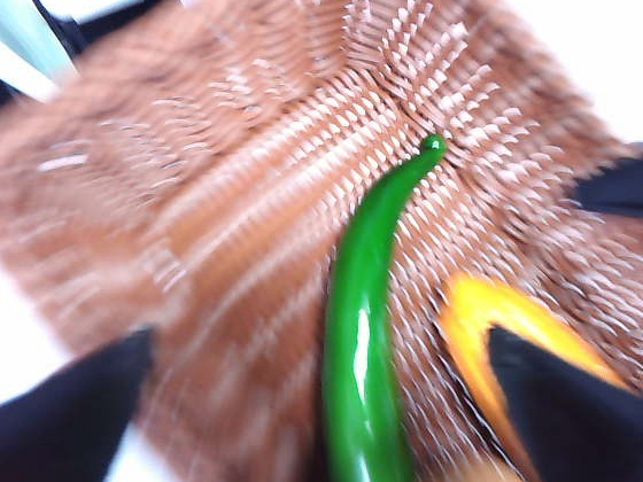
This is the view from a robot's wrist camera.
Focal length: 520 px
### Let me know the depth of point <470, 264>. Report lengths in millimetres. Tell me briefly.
The camera is 256 mm from point <470, 264>.

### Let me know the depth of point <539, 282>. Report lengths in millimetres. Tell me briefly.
The camera is 259 mm from point <539, 282>.

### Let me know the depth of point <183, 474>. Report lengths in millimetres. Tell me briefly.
The camera is 75 mm from point <183, 474>.

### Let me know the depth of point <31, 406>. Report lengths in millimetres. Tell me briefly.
The camera is 83 mm from point <31, 406>.

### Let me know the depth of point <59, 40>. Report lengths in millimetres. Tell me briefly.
The camera is 392 mm from point <59, 40>.

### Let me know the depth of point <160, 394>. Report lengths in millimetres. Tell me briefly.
The camera is 216 mm from point <160, 394>.

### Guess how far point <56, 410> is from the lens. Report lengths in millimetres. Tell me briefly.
About 85 mm from the camera.

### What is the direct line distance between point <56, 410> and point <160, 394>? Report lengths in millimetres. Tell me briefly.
~139 mm

